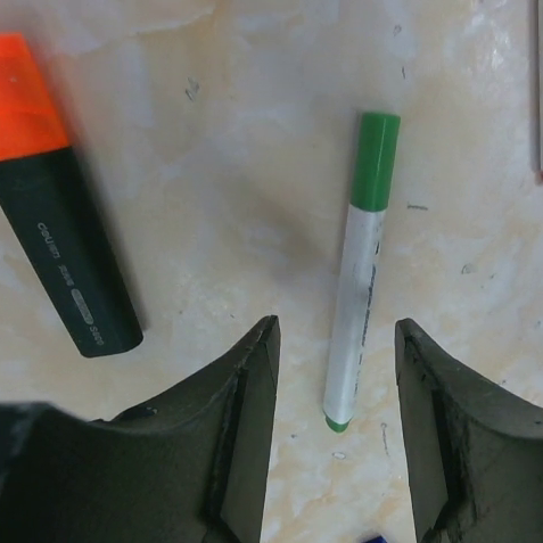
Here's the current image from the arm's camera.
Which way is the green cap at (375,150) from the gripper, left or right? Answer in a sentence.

Relative to my fingers, the green cap at (375,150) is on my right.

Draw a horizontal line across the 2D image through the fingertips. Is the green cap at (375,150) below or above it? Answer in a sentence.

In the 2D image, the green cap at (375,150) is above the fingertips.

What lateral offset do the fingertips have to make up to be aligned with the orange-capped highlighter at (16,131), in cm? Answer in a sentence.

The side offset from the fingertips to the orange-capped highlighter works out to 9.4 cm left.

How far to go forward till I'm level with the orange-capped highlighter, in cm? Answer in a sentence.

For the fingertips to be even with the orange-capped highlighter, the arm must advance 3.1 cm.

